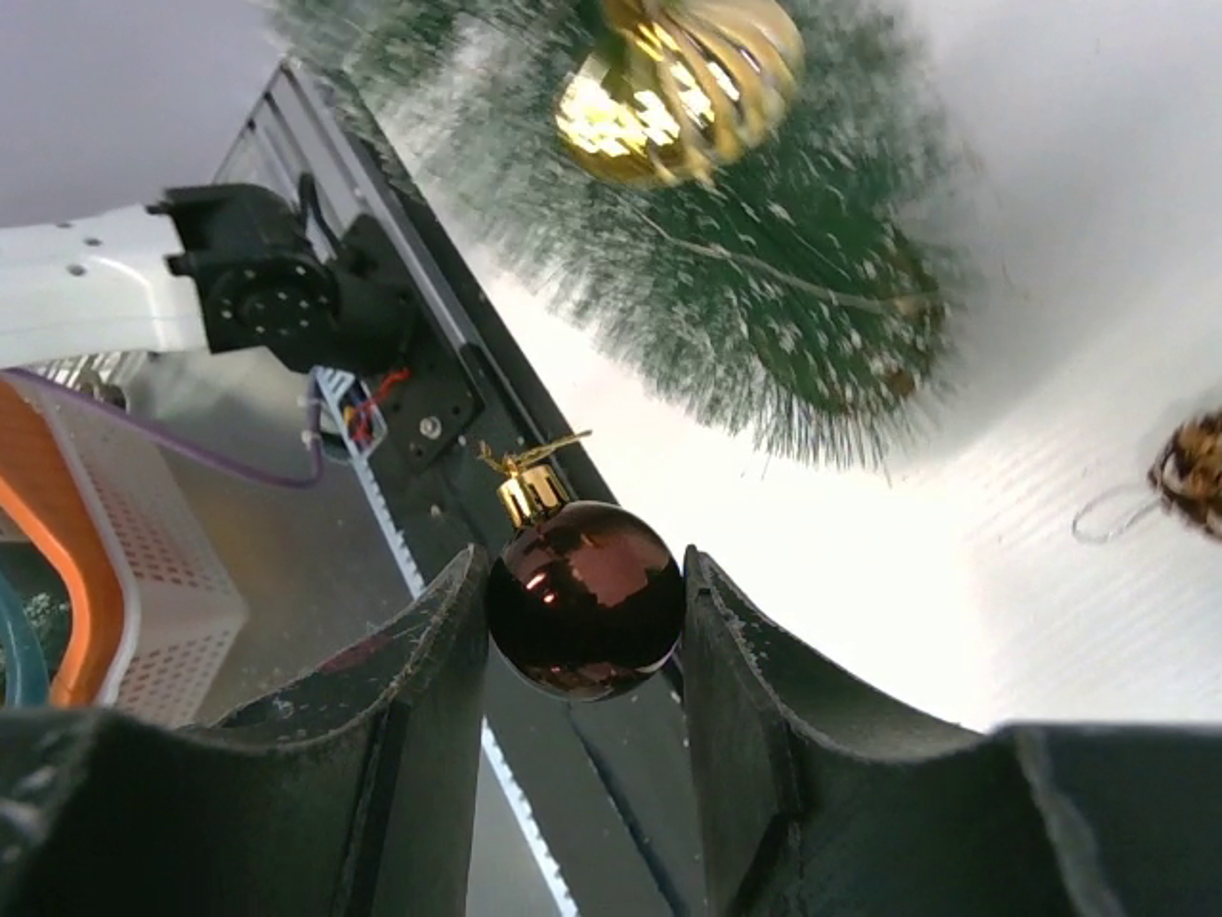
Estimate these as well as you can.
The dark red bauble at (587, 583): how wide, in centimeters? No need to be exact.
3 cm
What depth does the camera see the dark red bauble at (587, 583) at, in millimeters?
126 mm
